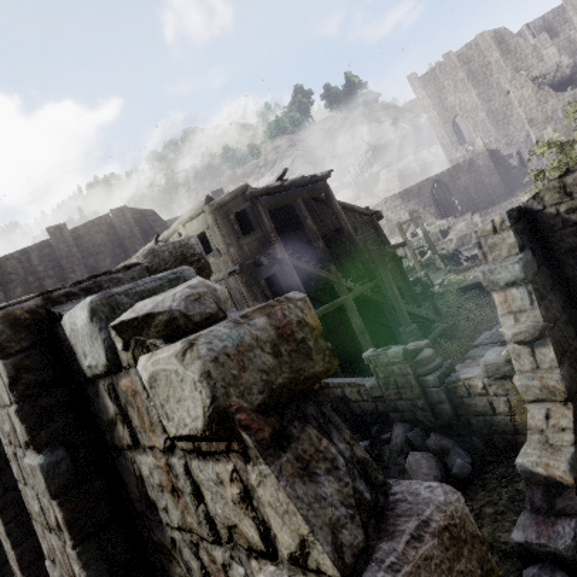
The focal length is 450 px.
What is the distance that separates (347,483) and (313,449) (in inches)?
7.8

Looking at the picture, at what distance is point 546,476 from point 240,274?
11293 millimetres

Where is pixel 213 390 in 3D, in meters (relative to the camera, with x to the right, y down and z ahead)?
(-0.32, 0.41, 1.92)

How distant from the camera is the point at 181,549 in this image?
2.78 meters

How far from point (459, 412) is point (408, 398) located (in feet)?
4.08

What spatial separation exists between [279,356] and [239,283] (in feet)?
49.9

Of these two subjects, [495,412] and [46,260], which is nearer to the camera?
[495,412]

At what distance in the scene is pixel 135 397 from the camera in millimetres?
2549

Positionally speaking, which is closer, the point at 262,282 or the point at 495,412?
the point at 495,412

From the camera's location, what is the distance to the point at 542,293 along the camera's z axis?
363 inches

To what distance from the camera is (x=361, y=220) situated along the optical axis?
25820mm

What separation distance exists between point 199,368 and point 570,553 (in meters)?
7.38

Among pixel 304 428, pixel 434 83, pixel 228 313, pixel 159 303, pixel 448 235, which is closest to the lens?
pixel 304 428

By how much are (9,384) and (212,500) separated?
1.73 m

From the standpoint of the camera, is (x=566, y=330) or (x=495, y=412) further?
(x=495, y=412)

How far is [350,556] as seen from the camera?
184cm

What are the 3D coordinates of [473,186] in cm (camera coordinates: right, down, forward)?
(1730, -988, 4492)

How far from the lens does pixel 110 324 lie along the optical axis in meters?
2.29

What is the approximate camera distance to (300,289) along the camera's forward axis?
18.5 metres

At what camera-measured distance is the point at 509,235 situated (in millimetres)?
9246

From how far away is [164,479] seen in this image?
263 cm

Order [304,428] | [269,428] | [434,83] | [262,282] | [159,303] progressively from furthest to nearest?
[434,83], [262,282], [159,303], [304,428], [269,428]

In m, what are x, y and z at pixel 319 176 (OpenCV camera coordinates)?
(1.31, -5.21, 20.91)
